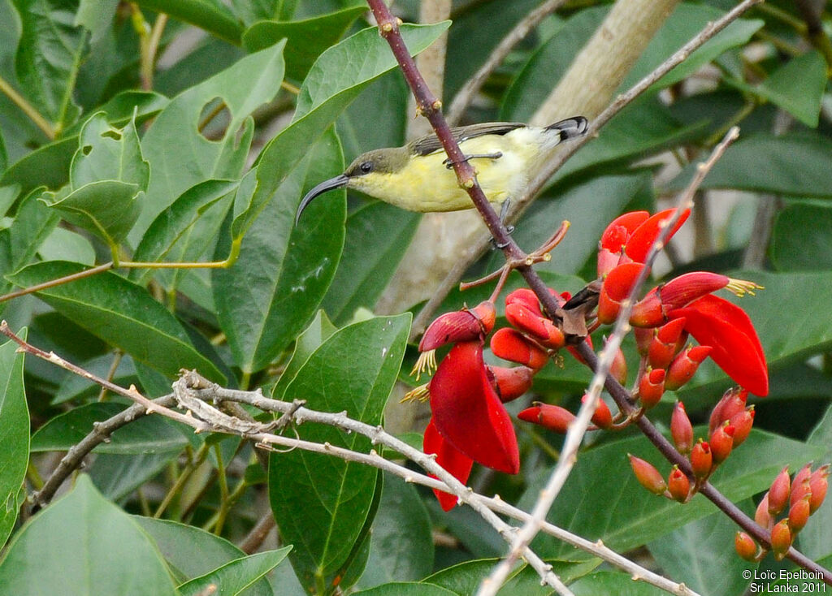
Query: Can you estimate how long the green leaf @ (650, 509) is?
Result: It's about 100 mm long.
